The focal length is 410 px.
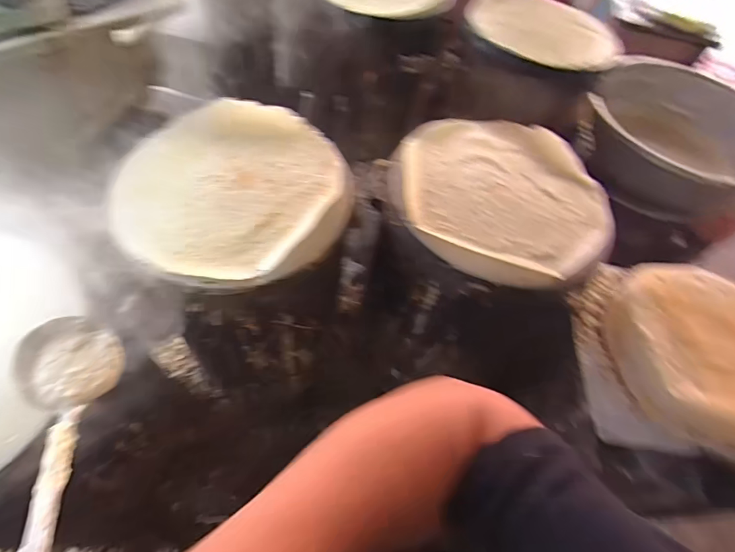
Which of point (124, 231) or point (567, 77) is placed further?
point (567, 77)

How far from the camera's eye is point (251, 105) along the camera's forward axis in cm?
70.3

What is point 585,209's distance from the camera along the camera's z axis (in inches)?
28.01

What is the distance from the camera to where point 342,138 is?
4.307 feet

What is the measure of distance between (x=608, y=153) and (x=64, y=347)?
1.413m

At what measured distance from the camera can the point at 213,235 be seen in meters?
0.607

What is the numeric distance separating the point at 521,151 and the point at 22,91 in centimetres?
92.1

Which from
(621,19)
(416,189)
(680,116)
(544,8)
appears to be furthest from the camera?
(621,19)

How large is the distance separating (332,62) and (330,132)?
20.4cm

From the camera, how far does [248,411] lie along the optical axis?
1.025m

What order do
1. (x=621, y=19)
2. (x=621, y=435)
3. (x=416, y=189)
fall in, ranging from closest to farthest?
(x=416, y=189), (x=621, y=435), (x=621, y=19)

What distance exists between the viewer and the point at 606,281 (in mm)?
951

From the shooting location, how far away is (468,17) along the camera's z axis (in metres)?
1.057

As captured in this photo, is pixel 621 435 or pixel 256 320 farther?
pixel 621 435

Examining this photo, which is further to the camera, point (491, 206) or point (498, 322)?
point (498, 322)

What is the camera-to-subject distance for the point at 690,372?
0.736 metres

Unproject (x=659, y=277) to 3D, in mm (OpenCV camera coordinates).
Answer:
(583, 4, 857)

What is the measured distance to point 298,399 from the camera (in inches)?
41.10

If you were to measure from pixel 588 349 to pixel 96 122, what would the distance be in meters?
1.115

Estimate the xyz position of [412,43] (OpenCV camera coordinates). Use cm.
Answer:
(12.0, -63.5, 113.2)

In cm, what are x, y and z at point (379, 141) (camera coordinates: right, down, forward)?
(3.7, -43.3, 132.7)

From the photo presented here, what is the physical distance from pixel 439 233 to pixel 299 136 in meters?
0.303

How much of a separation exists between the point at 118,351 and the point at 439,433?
14.29 inches
